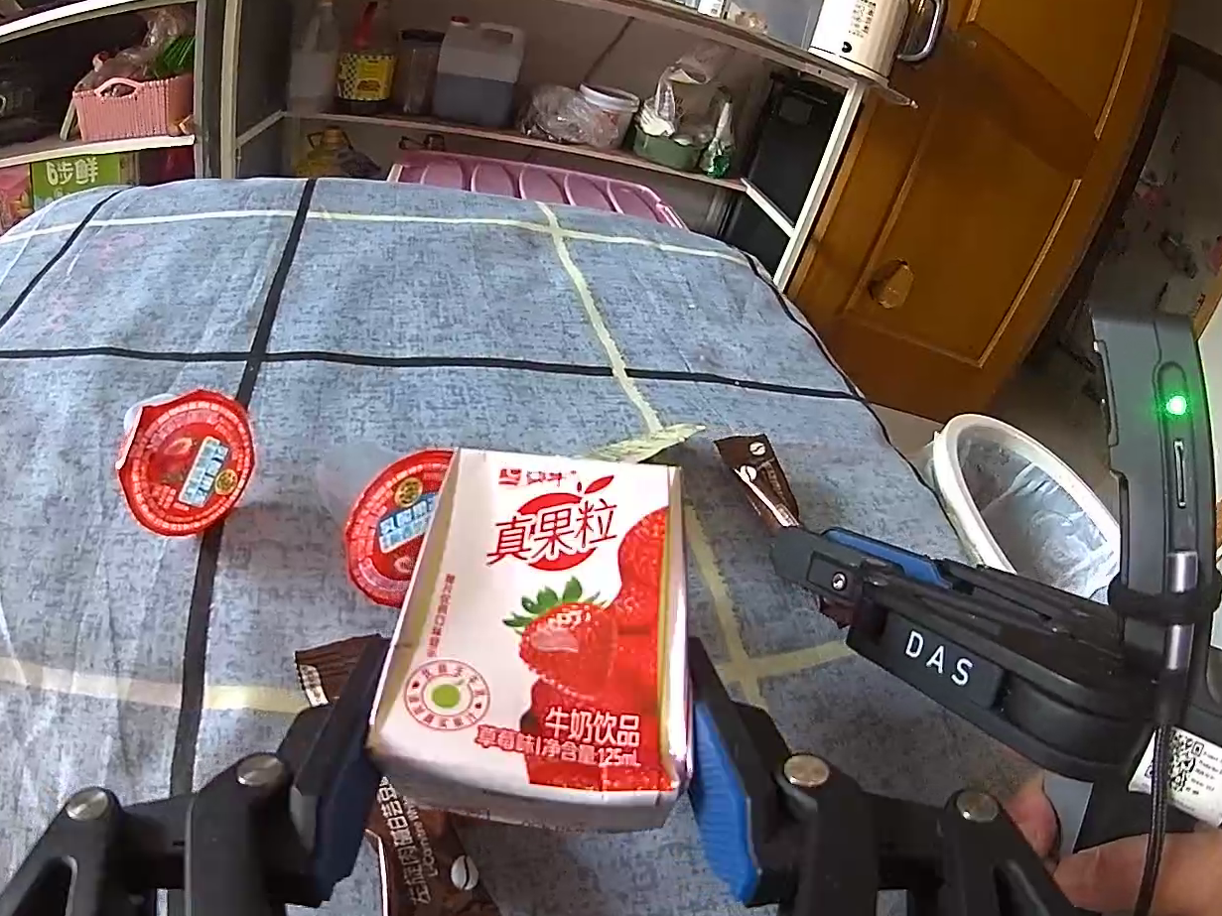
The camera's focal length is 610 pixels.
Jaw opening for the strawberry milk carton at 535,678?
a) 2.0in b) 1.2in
a
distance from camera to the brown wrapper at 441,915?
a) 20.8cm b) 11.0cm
b
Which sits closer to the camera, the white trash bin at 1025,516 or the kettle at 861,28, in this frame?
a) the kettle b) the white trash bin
b
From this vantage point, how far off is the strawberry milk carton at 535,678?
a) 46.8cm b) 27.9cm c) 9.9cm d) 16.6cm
c
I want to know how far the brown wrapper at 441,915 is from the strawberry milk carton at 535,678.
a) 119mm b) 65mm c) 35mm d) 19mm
b
